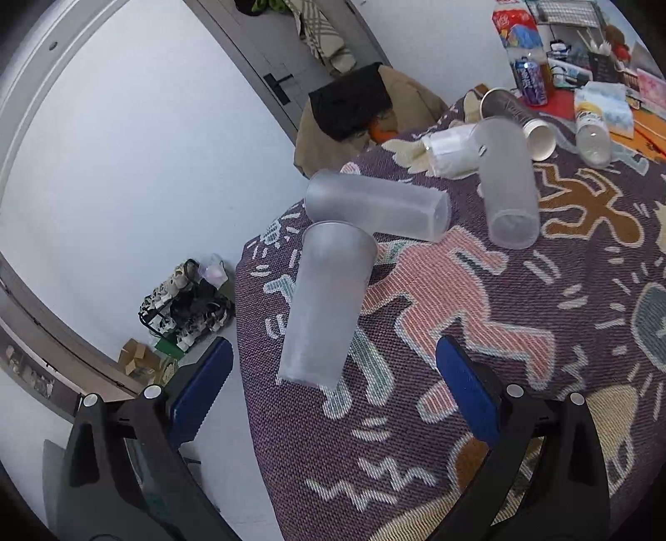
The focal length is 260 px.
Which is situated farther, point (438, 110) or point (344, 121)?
point (344, 121)

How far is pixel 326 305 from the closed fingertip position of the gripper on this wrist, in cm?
10.0

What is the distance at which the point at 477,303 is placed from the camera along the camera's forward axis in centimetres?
20.2

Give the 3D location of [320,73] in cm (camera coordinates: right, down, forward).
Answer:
(-7.8, -121.0, 126.8)

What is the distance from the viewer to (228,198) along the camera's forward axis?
1513 mm

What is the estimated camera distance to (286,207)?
1689mm

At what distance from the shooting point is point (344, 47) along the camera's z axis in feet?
3.61

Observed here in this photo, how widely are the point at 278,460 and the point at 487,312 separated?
0.733 feet

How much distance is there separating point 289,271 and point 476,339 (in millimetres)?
269

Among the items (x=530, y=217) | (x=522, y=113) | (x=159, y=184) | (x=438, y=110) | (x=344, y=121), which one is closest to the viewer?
(x=530, y=217)

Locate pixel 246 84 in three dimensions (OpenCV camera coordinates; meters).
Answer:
(-0.514, -1.083, 1.176)

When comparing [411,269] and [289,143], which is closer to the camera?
[411,269]

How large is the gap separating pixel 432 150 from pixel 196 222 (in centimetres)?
159.3

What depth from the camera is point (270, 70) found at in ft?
3.83

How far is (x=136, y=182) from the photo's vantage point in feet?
3.96

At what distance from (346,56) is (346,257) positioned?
1528 millimetres

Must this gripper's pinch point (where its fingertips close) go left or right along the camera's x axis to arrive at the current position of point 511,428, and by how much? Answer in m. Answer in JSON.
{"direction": "right", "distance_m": 0.050}

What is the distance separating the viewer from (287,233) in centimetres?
41.0

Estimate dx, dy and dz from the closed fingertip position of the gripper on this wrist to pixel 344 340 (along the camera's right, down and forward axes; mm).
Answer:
(10, 33, 97)

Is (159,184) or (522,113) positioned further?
(159,184)

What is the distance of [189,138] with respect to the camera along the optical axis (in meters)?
1.22

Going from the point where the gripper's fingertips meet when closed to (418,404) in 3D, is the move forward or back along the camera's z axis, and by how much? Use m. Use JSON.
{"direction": "forward", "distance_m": 0.043}

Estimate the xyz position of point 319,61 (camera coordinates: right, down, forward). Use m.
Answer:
(-0.088, -1.278, 1.222)

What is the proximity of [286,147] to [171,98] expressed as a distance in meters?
0.83

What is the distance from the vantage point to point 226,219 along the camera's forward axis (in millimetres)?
1579

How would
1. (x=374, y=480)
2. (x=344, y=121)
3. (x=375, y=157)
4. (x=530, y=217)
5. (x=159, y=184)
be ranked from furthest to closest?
1. (x=159, y=184)
2. (x=344, y=121)
3. (x=375, y=157)
4. (x=530, y=217)
5. (x=374, y=480)

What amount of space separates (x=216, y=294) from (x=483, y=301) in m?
1.74
